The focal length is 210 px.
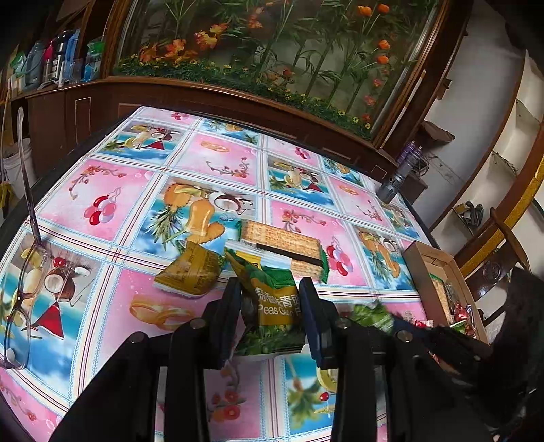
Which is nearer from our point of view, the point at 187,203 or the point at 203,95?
the point at 187,203

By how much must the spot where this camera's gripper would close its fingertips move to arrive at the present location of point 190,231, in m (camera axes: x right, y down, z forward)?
(-0.083, -0.032, 0.076)

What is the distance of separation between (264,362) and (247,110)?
1133 millimetres

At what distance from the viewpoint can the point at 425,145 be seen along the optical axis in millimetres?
1260

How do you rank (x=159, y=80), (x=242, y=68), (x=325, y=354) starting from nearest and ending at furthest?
(x=325, y=354)
(x=159, y=80)
(x=242, y=68)

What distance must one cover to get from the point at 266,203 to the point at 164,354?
0.785 ft

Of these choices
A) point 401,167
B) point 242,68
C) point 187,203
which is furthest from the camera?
point 242,68

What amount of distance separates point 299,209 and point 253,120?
93.7cm

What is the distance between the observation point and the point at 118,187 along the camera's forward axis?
204 mm

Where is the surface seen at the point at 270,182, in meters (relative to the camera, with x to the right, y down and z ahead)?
(0.000, -0.075, 0.333)

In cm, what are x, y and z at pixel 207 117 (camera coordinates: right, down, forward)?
(-14.3, -25.5, 41.3)

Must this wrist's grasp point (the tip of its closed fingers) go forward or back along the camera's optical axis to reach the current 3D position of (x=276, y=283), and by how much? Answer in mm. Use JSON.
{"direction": "back", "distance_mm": 21}

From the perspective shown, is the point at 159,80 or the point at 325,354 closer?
the point at 325,354

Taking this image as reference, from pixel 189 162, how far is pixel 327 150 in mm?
1146

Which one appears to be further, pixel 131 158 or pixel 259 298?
pixel 131 158

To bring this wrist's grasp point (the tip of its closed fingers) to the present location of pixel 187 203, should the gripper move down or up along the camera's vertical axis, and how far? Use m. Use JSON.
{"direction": "up", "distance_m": 0.065}

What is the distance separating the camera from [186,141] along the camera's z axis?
328 millimetres

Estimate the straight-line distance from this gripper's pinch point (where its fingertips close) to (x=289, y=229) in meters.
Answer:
0.142

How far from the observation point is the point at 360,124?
1179 mm

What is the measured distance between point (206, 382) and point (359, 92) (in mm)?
1511

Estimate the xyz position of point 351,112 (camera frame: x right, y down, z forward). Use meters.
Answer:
(0.535, -0.772, 1.152)

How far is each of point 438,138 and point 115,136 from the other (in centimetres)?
179.7

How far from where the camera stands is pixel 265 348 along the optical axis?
0.092 metres

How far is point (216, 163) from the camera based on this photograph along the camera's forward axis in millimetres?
318

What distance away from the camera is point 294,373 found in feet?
0.466

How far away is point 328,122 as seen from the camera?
3.734 feet

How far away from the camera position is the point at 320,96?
106.8cm
